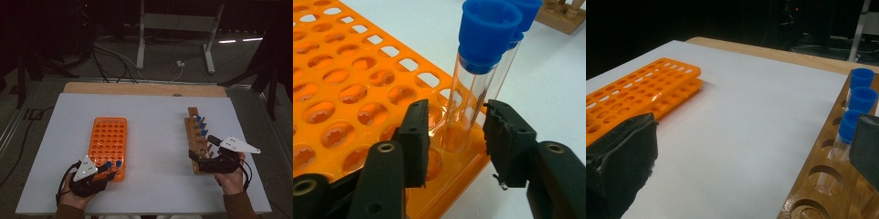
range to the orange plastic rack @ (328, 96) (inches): 5
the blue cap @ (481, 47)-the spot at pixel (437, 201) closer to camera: blue cap @ (481, 47)
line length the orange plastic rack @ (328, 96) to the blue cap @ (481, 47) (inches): 4
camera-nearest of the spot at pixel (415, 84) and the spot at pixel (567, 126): spot at pixel (415, 84)
